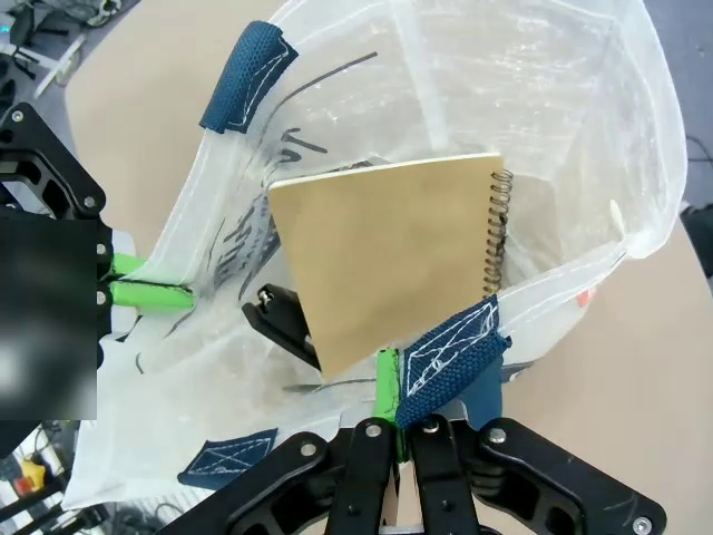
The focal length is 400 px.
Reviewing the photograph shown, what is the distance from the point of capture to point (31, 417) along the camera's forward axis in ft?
0.289

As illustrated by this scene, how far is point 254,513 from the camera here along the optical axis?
0.079m

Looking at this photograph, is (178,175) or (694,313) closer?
(694,313)

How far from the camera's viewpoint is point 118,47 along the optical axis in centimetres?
47.0

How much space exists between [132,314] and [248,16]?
0.444 m

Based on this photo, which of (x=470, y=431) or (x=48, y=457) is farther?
(x=48, y=457)

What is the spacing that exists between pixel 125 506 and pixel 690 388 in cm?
101.8

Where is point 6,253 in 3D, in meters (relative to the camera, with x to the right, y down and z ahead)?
(-0.108, -0.007, 0.091)

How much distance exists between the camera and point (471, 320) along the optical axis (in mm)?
121

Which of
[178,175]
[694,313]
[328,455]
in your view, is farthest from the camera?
[178,175]

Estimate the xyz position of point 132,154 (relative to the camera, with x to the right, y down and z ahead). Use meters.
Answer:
(-0.299, -0.160, 0.465)

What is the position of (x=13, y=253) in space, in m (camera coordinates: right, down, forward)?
(-0.106, -0.007, 0.093)

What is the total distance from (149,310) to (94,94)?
54.5 centimetres

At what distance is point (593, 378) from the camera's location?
34.7cm

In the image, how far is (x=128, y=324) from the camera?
0.132 m

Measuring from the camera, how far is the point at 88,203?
0.402 feet

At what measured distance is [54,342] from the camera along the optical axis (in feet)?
0.331

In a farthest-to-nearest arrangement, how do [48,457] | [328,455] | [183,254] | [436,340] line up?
[48,457]
[183,254]
[436,340]
[328,455]

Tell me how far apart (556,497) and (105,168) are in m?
0.598

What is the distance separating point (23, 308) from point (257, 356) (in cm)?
30.5

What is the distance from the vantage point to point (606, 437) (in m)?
0.343

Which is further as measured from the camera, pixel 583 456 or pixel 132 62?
pixel 132 62

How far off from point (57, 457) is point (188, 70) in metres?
0.832
